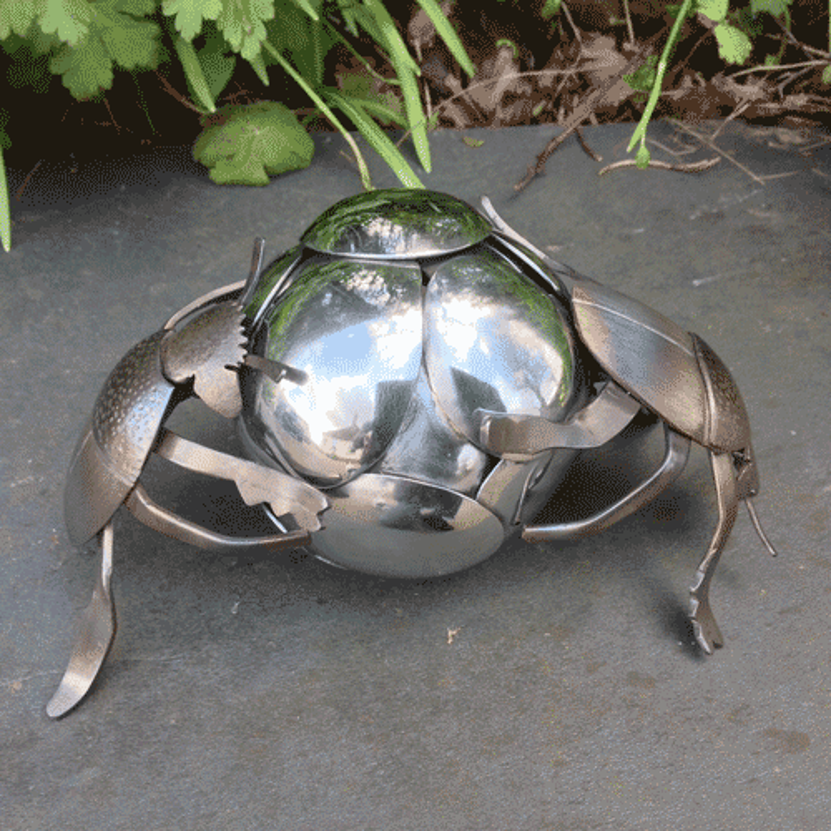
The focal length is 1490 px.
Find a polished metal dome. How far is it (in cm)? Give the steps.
Location: (408, 378)
Opposite edges: (394, 191), (421, 574)
Span in the image = √((421 - 394)² + (574 - 191)²) = 384 px
Physical span ≈ 11.0 cm
Distance = focal length × physical span / span in the image = 1490 × 11.0 / 384 = 42.7 cm
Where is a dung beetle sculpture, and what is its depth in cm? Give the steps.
Location: (401, 404)
Opposite edges: (77, 449), (720, 364)
Span in the image = √((720 - 77)² + (449 - 364)²) = 649 px
Physical span ≈ 18.9 cm
Distance = focal length × physical span / span in the image = 1490 × 18.9 / 649 = 43.4 cm
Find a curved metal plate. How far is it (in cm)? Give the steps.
Location: (338, 368)
Opposite edges: (298, 474), (376, 263)
Span in the image = √((376 - 298)² + (474 - 263)²) = 225 px
Physical span ≈ 6.4 cm
Distance = focal length × physical span / span in the image = 1490 × 6.4 / 225 = 42.4 cm
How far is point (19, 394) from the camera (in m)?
0.556
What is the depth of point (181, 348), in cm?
43.9
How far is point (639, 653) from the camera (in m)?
0.472
